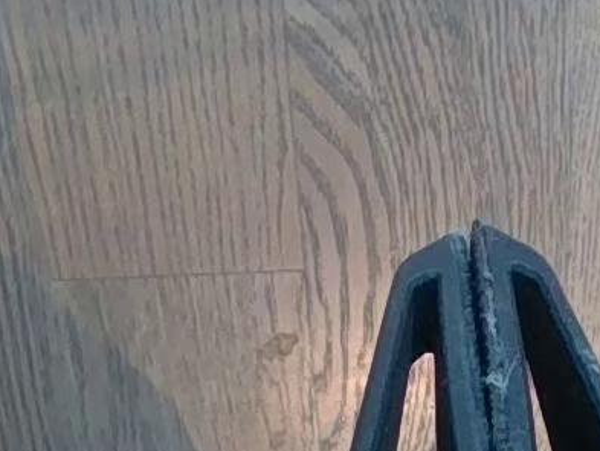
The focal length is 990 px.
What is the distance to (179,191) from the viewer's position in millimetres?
468

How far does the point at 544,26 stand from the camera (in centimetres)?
42.4

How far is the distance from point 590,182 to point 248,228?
16.1 centimetres

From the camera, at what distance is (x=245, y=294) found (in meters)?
0.481

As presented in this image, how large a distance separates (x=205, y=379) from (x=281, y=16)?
0.184m

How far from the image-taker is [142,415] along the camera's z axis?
508 millimetres

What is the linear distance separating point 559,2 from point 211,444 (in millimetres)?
277

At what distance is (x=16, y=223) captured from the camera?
1.578 feet

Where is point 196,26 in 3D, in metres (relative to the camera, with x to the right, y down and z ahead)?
(-0.044, -0.085, 0.442)

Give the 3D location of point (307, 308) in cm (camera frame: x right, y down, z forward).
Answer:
(0.4, 4.2, 47.9)

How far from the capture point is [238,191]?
0.464 metres

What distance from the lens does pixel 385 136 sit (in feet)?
1.472

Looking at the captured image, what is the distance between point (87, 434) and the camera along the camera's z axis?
51.6 cm

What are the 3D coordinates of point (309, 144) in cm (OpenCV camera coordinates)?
(0.5, -3.5, 45.4)

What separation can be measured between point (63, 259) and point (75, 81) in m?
0.086

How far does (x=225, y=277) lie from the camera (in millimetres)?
479
